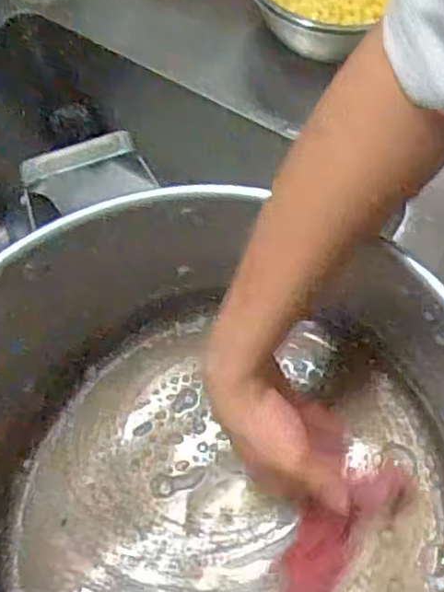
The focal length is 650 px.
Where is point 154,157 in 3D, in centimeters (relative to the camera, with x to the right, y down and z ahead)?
(-9.2, -19.2, 90.1)

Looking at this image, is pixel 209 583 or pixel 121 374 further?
pixel 121 374

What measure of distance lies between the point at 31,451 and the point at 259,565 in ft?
0.68

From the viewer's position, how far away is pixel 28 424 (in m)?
0.57

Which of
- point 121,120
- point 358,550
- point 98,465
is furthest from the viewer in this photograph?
point 121,120

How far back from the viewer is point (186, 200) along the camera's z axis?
0.44 meters

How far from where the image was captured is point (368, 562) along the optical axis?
49.7cm

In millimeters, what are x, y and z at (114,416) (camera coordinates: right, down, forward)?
(-89, 101, 573)

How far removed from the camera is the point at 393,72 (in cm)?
28.9

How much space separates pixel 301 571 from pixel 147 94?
587mm

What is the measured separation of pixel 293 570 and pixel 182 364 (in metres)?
0.19

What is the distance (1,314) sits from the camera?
1.902ft

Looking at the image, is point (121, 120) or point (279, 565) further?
point (121, 120)

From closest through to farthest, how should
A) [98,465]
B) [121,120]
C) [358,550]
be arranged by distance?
[358,550] < [98,465] < [121,120]

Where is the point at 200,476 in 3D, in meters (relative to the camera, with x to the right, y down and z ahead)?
(-0.016, 0.146, 0.548)

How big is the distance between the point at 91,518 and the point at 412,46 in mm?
433

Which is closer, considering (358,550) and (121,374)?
(358,550)

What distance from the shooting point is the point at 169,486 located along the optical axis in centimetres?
54.8

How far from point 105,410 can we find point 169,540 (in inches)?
4.71

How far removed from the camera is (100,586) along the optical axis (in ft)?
1.71

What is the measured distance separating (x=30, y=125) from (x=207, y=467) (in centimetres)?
54.5

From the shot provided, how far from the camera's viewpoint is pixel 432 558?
0.49 metres

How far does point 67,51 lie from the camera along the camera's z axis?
779 millimetres
